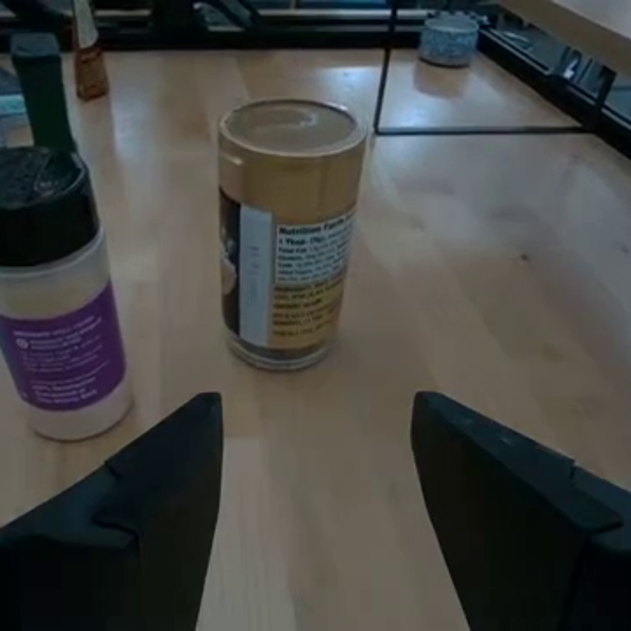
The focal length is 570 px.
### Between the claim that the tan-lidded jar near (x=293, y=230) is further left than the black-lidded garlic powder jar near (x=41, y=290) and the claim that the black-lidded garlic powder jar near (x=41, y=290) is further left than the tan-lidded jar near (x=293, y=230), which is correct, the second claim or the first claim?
the second claim

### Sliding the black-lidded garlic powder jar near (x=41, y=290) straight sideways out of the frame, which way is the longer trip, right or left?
right

